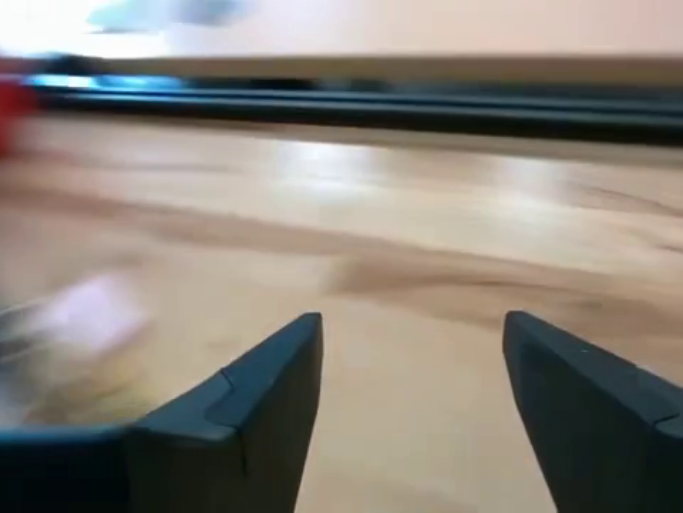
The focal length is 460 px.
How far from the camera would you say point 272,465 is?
7.0 cm
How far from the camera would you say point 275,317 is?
29.8 cm
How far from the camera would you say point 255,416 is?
6.3 cm
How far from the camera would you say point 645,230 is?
25.0 cm
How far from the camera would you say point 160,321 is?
32.5 cm
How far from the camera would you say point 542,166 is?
29.9 cm
